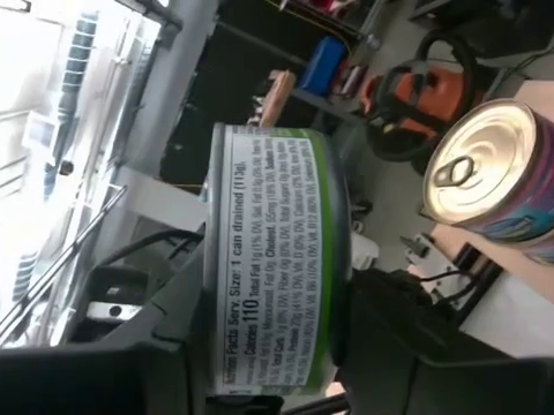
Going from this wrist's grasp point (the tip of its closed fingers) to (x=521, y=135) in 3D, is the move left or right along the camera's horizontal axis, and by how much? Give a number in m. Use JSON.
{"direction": "right", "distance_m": 0.140}

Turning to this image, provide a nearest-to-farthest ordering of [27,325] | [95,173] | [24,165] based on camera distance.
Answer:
[24,165]
[27,325]
[95,173]

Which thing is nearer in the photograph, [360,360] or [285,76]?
[360,360]

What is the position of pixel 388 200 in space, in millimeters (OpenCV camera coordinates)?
(763, -52, 2668)

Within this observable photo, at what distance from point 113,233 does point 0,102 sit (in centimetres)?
251.5

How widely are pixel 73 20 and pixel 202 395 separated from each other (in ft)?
13.434

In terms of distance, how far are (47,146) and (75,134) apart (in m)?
0.551

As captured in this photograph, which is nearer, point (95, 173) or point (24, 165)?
point (24, 165)

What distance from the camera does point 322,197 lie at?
0.291ft

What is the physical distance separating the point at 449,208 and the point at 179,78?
188.77 inches

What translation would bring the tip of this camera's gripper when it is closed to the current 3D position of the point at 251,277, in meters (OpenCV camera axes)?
(-0.006, -0.004, -0.028)

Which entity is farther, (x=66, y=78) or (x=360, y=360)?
(x=66, y=78)

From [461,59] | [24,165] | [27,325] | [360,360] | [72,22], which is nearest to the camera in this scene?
[360,360]

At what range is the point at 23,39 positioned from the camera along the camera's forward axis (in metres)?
2.953

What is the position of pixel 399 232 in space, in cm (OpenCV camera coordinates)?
(75.7, 15.5, 239.9)

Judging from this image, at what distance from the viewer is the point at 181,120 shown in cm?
467.8

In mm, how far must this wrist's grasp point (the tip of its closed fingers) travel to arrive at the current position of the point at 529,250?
215

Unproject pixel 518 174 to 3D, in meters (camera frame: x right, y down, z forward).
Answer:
(0.134, -0.018, 0.219)

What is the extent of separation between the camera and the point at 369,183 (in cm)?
302.2

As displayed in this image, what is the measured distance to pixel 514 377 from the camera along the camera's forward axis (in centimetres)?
4.3

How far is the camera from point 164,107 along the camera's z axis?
4.742m

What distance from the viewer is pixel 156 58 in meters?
4.497

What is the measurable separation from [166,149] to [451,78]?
12.153 feet

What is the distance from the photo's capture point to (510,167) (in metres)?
0.227

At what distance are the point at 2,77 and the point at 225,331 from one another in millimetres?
3805

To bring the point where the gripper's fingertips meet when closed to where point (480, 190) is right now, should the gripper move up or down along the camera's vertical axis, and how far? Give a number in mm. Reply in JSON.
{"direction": "up", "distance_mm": 29}

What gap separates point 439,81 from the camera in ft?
6.474
